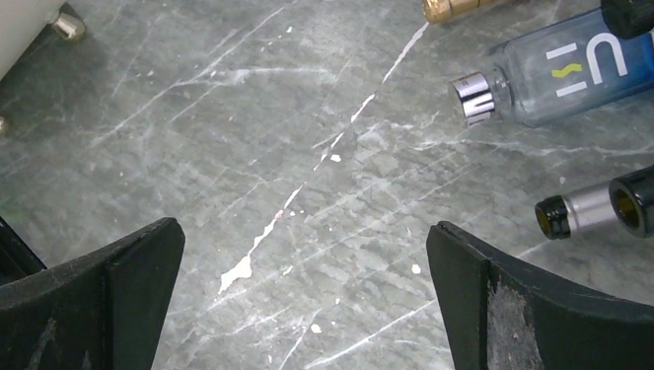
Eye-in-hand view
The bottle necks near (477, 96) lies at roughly 289 mm from the camera.
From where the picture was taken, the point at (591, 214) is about 275 mm away.
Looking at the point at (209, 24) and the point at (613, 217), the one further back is the point at (209, 24).
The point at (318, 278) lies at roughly 356 mm from the camera.
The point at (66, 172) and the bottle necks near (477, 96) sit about 386 mm from each other.
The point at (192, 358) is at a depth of 368 mm.
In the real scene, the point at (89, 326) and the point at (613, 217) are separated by 299 mm, point to point.
